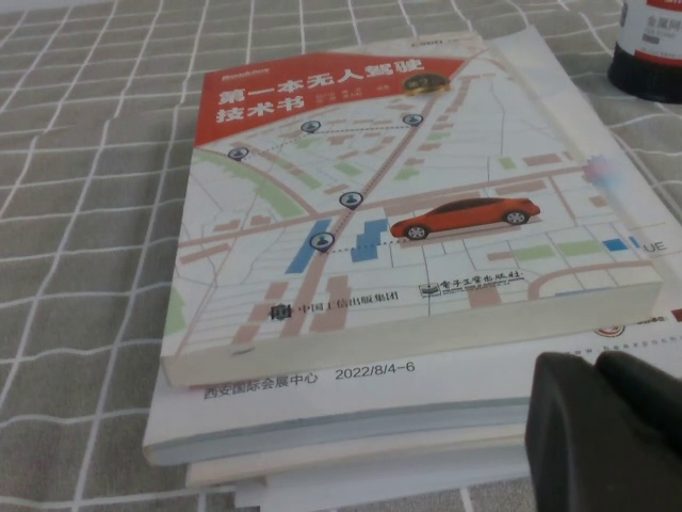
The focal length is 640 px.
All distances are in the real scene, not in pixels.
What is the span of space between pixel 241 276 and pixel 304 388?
5.0 cm

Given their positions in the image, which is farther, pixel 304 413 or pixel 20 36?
pixel 20 36

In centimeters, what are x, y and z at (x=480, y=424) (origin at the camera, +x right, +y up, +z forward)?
(4.9, -5.4, 21.8)

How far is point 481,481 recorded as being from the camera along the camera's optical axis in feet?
0.77

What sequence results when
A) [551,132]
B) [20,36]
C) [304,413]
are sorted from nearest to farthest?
[304,413], [551,132], [20,36]

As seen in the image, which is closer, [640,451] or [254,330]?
[640,451]

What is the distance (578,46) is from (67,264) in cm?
39.8

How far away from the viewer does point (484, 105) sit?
0.32 meters

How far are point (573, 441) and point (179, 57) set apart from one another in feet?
1.75

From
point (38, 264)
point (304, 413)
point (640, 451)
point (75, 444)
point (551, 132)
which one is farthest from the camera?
point (38, 264)

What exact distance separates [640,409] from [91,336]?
26.8 centimetres

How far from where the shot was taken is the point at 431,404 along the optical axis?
0.21 m

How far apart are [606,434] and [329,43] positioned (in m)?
0.51

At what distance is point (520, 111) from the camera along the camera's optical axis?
0.31 meters

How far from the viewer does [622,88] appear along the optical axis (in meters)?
0.44

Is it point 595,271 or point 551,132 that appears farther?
point 551,132

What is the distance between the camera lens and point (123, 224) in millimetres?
374

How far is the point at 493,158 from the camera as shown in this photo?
0.28 meters

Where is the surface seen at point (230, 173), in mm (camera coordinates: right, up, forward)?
(-48, 42, 296)

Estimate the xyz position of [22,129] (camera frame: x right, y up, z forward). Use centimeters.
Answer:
(-22.7, 9.8, 47.5)

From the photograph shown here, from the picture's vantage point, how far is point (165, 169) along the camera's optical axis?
415mm

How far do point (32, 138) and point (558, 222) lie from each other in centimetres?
37.9

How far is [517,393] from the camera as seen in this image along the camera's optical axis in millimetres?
211
